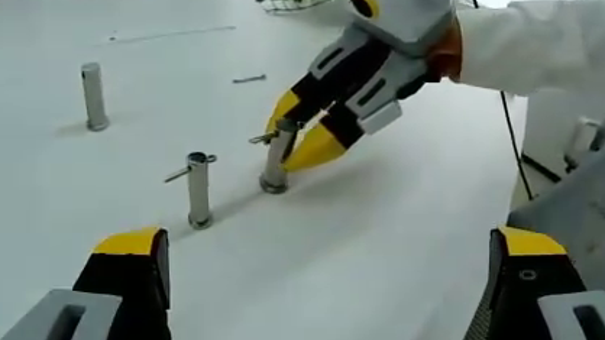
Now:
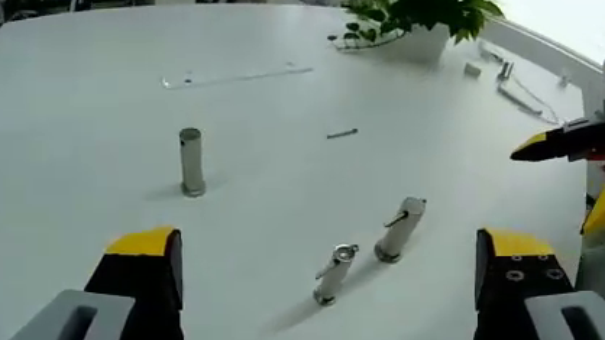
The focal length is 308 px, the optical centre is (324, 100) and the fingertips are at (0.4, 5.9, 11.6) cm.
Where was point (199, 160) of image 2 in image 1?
[100, 95]
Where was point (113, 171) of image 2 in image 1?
[33, 115]
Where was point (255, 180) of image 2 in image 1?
[156, 117]
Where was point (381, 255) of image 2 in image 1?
[267, 186]
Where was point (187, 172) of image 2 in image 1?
[91, 109]
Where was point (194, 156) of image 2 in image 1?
[96, 91]
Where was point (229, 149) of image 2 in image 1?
[137, 93]
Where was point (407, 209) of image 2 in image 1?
[279, 128]
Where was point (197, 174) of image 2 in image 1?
[100, 109]
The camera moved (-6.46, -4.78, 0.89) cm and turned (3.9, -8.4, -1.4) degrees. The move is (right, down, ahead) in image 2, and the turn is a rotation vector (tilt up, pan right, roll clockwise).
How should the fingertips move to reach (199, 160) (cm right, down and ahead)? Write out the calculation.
In image 1: (100, 95)
Lens distortion: too large to triangulate
Depth ≈ 25.6 cm
Right of the camera ≈ -11.3 cm
Down from the camera ≈ 5.5 cm
From the fingertips = (right, down, depth) − fingertips = (-11.3, 5.5, 25.6) − (0.4, 5.9, 11.6) = (-11.7, -0.4, 14.0) cm
Would the fingertips close on that exact spot? no
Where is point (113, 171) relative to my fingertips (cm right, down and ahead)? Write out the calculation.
In image 1: (33, 115)
Lens distortion: too large to triangulate
Depth ≈ 25.5 cm
Right of the camera ≈ -21.7 cm
Down from the camera ≈ 7.3 cm
From the fingertips = (right, down, depth) − fingertips = (-21.7, 7.3, 25.5) − (0.4, 5.9, 11.6) = (-22.1, 1.4, 13.9) cm
Would the fingertips close on that exact spot? no
